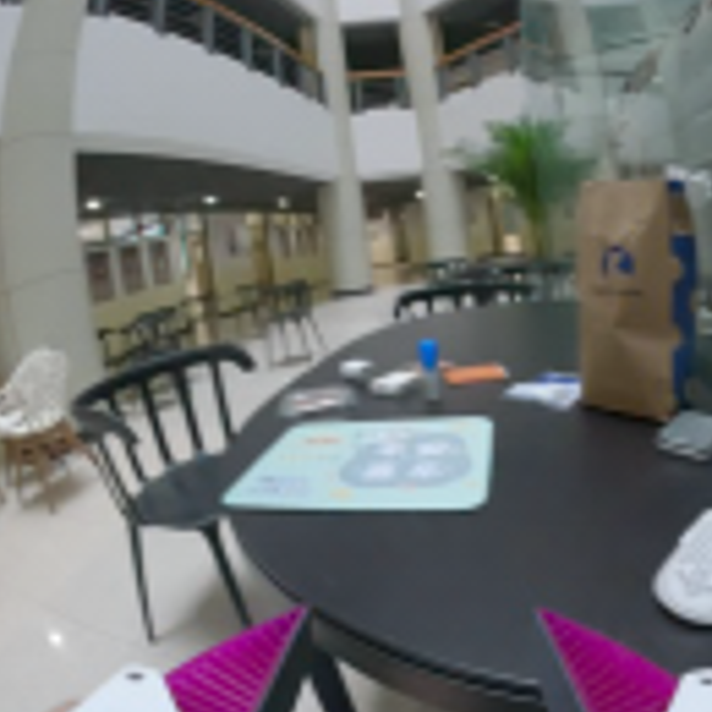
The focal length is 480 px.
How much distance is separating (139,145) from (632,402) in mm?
4726

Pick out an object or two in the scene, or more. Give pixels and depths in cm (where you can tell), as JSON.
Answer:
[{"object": "brown paper bag", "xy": [627, 293], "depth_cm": 47.5}, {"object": "dark round table", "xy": [544, 599]}, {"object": "pale green mouse mat", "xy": [364, 468], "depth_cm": 48.7}]

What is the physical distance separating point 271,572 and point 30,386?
3061 millimetres

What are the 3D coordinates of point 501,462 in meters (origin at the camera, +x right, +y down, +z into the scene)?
(0.142, 0.103, 0.447)

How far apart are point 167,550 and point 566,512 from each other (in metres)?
1.862

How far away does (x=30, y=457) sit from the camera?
2465 mm

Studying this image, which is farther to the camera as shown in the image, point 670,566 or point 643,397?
point 643,397

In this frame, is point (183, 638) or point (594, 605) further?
point (183, 638)

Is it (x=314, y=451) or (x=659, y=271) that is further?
(x=314, y=451)

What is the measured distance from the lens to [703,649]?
0.562 feet

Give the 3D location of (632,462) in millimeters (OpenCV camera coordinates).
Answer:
(265, 95, 398)

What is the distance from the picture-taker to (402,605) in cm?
27.4

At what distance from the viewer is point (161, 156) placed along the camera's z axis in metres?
4.293

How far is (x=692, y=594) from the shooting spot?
19.7cm

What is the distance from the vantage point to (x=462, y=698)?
209 mm

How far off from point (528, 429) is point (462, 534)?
0.715 ft

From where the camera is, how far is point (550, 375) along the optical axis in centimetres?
70.0

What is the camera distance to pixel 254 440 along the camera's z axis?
625 mm
